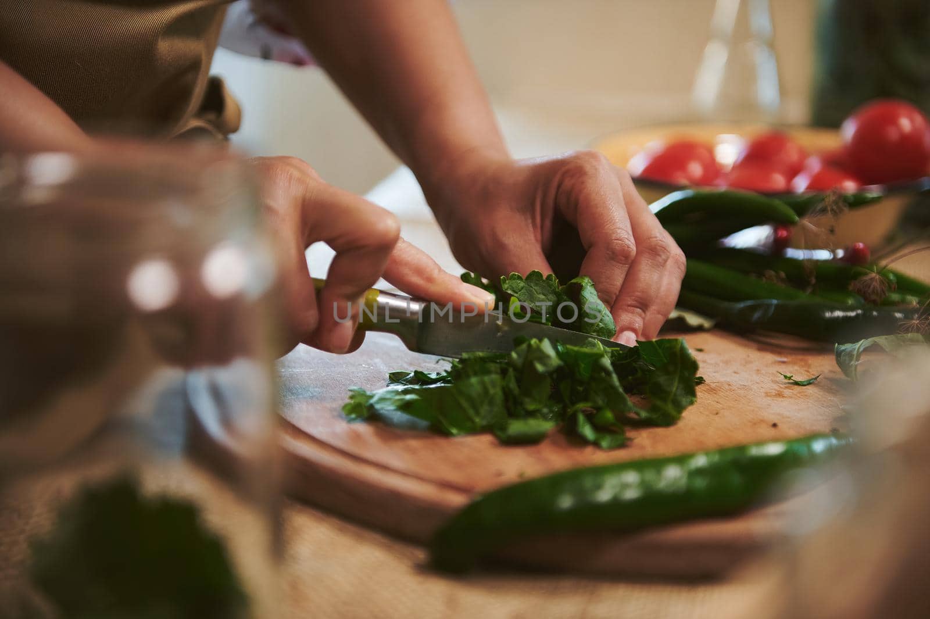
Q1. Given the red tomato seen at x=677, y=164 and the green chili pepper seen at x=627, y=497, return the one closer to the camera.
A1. green chili pepper

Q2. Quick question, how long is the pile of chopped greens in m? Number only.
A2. 0.115

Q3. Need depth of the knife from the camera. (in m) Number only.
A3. 0.433

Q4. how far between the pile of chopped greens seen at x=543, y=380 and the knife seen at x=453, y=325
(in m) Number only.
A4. 0.046

